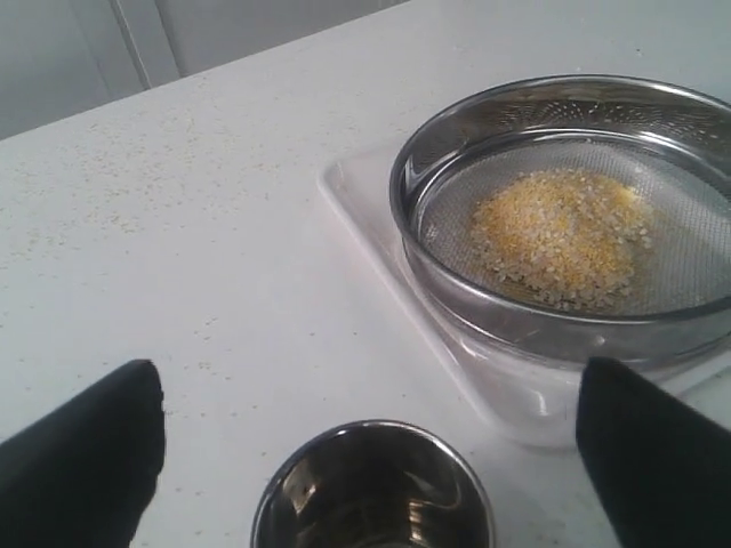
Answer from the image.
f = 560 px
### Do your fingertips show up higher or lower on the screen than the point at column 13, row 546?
higher

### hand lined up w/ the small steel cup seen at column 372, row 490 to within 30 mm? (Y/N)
N

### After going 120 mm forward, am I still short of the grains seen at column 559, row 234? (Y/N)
Y

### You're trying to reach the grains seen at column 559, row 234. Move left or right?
right

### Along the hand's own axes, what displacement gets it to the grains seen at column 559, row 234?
109 mm right; 33 mm down; 201 mm forward

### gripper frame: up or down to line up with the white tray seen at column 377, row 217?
down

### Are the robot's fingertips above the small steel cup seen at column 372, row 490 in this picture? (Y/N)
Y

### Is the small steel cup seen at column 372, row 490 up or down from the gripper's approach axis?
down

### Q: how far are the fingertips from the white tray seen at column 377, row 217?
260 mm

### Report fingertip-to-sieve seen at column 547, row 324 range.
154 mm

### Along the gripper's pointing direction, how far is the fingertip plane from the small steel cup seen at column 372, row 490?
55 mm

